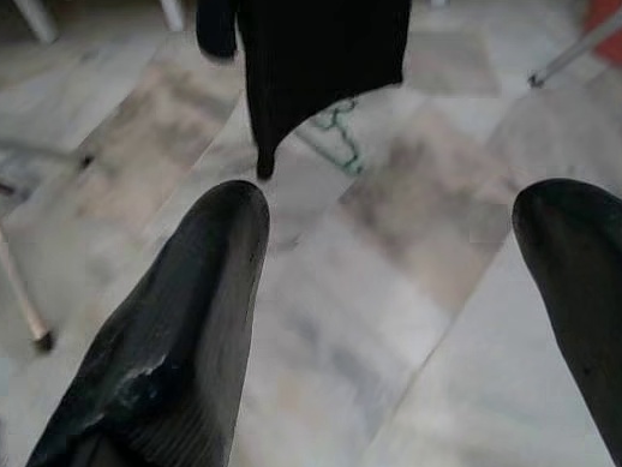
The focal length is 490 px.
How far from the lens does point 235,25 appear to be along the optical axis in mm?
456

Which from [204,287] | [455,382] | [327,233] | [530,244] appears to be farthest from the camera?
[327,233]

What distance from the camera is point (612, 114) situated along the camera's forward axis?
2.886ft

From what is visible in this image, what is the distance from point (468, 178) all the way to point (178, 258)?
2.797 ft

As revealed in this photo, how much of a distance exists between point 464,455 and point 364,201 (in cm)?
43.0

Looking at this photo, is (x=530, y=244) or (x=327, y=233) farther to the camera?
(x=327, y=233)

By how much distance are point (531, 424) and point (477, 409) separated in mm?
71

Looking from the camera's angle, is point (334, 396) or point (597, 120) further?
point (597, 120)

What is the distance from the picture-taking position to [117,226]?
0.904 m

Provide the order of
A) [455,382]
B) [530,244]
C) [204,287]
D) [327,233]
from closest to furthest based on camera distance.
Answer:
1. [204,287]
2. [530,244]
3. [455,382]
4. [327,233]

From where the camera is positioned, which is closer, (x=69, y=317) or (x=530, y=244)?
(x=530, y=244)

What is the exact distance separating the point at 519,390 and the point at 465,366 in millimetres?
77

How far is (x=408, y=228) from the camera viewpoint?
82.7 centimetres

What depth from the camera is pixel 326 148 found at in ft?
3.059

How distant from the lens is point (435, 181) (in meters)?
0.866

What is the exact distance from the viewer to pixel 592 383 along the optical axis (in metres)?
0.076

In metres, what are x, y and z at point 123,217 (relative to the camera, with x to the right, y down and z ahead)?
(-0.352, -0.030, 0.912)

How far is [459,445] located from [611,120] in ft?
2.132

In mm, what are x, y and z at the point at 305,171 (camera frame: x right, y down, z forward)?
(-8, -119, 916)

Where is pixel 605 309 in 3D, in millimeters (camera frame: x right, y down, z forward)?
(44, 11, 71)

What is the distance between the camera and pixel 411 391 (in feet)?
2.281

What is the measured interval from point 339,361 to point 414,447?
155mm

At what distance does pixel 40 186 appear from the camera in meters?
0.981
